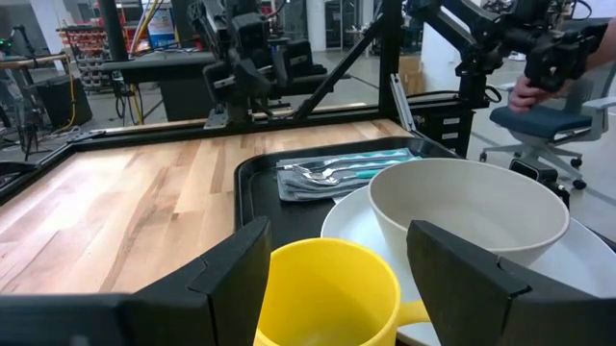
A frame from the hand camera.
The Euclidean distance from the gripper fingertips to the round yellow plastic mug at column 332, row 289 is six inches.
